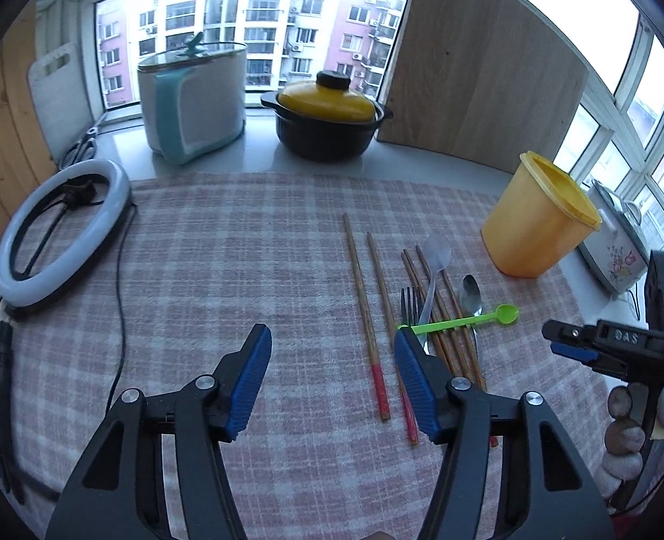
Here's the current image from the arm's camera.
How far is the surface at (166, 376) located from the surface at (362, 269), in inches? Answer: My estimate is 8.2 inches.
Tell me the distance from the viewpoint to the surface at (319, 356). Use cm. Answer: The surface at (319, 356) sits about 21.0 centimetres away.
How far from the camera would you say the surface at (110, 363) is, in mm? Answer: I'd say 160 millimetres.
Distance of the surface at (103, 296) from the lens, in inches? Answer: It's 7.4 inches away.
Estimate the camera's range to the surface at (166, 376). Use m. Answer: Close to 0.171 metres.
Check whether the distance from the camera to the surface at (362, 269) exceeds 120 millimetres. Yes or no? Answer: yes
